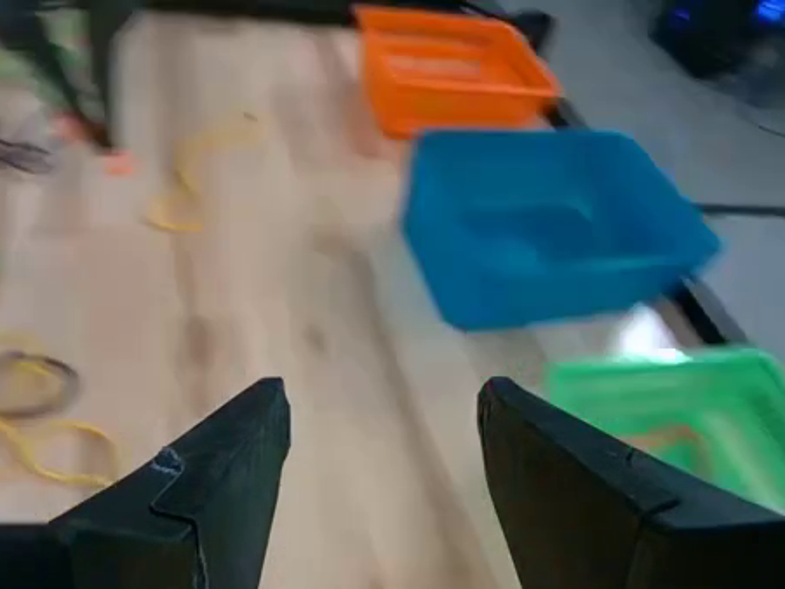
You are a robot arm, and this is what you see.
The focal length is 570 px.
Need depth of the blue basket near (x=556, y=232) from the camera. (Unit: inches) 17.2
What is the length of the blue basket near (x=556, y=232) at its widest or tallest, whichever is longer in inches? 7.8
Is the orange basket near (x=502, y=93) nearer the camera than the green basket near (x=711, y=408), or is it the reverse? green basket
